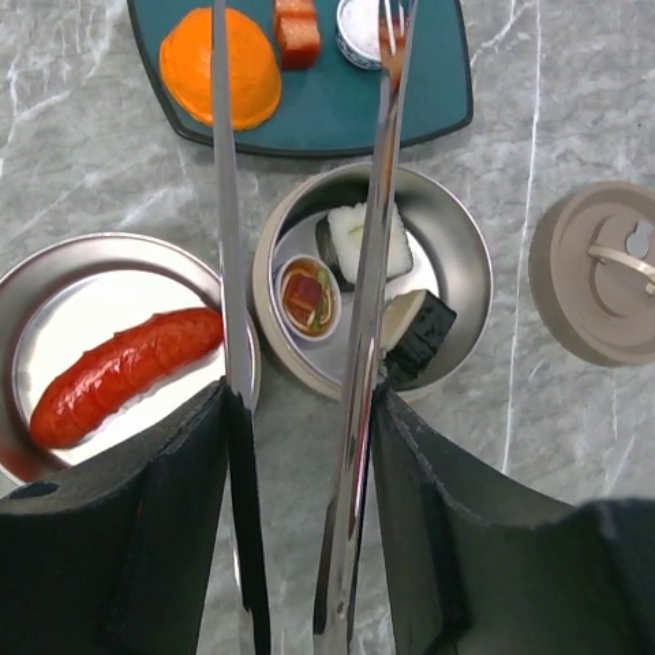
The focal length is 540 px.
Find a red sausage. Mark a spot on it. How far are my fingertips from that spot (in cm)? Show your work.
Where the fingertips would meet: pixel (301, 394), depth ≈ 14.9 cm
Red sausage: pixel (120, 369), depth ≈ 22.8 cm
Ahead = object depth − fingertip depth = 22.8 − 14.9 = 7.9 cm
Right of the fingertips ≈ -8.0 cm
Down from the fingertips ≈ -0.1 cm
Total distance = √(ahead² + right² + down²) = √(7.9² + (-8.0)² + (-0.1)²) = 11.2 cm
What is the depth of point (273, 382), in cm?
27.9
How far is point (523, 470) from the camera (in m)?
0.312
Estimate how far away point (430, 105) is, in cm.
30.2
